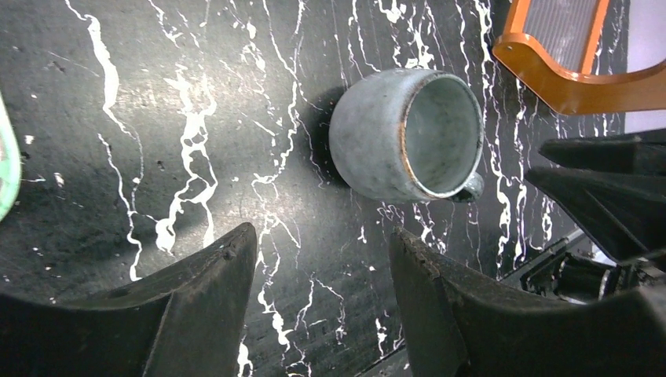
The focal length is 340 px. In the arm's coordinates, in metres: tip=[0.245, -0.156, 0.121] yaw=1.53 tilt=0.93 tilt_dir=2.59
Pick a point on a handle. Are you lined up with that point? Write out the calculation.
Handle: at (475, 190)
Going straight down, the gripper lands at: (239, 203)
Error right in the picture ≈ 0.155 m
Error up in the picture ≈ 0.009 m
Picture right, in the arm's axes = (cos(yaw), sin(yaw)) = (cos(1.53), sin(1.53)) = (0.041, 0.999)
Picture up, in the arm's axes = (-sin(yaw), cos(yaw)) = (-0.999, 0.041)
Move = error right × picture right + error up × picture up = 0.155 × (0.041, 0.999) + 0.009 × (-0.999, 0.041) = (-0.003, 0.155) m
Goal = tip + move = (0.245, -0.156) + (-0.003, 0.155) = (0.242, -0.001) m
Length of the move = √((-0.003)² + 0.155²) = 0.155 m
Lined up (within 0.02 m)? 0.155 ≥ 0.02, so no
